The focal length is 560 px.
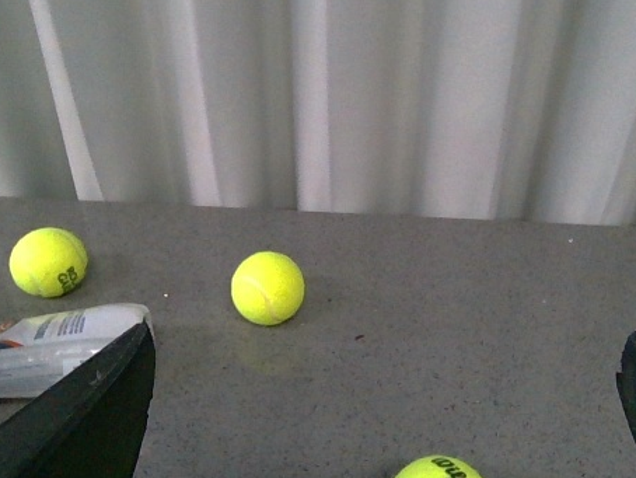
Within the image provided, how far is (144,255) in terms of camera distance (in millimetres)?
632

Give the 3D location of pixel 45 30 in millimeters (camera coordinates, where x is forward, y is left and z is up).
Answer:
(614, 302, 232)

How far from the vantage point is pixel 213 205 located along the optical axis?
74.7 centimetres

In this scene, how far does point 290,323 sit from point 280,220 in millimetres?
195

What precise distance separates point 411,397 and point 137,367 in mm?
391

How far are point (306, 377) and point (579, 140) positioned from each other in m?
0.44

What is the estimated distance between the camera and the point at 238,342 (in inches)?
20.18

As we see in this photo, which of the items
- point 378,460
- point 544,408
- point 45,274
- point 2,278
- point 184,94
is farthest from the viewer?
point 184,94

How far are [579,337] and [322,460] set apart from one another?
0.894ft

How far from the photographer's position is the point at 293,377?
0.47m

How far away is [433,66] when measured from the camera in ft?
2.05

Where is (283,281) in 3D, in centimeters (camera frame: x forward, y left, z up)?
(51.4, 3.1, -3.8)

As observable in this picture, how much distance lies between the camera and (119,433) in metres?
0.09

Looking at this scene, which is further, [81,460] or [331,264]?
[331,264]

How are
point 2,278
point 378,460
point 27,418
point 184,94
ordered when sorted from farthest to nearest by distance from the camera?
point 184,94 → point 2,278 → point 378,460 → point 27,418

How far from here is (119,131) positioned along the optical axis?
0.70 m

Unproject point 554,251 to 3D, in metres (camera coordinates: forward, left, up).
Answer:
(0.640, -0.274, -0.015)

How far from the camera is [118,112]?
689 millimetres

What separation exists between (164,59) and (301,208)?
249 millimetres

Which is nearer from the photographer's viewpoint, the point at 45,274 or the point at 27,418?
the point at 27,418

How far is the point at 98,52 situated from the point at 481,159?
469 millimetres

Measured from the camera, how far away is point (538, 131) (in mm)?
674

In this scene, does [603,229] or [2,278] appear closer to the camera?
[2,278]
